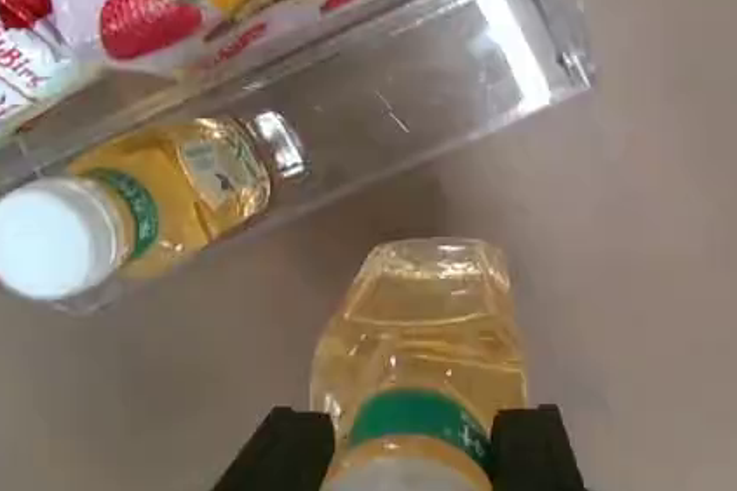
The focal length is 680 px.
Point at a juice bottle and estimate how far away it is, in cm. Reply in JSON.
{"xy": [155, 194], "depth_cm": 27.2}
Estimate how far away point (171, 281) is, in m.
0.396
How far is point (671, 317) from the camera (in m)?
0.403
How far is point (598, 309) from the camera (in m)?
0.402
